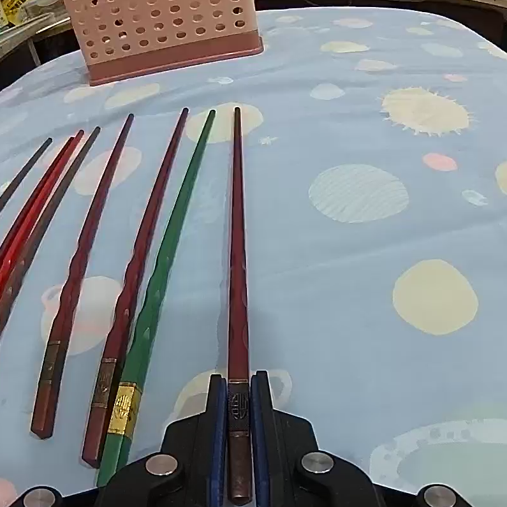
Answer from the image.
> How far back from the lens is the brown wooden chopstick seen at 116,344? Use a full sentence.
From where the picture was taken, the brown wooden chopstick seen at 116,344 is about 147 millimeters away.
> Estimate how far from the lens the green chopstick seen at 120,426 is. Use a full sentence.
Seen from the camera, the green chopstick seen at 120,426 lies at a depth of 124 millimeters.
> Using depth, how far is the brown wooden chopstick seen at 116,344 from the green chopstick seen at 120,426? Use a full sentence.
The distance of the brown wooden chopstick seen at 116,344 from the green chopstick seen at 120,426 is about 35 millimeters.
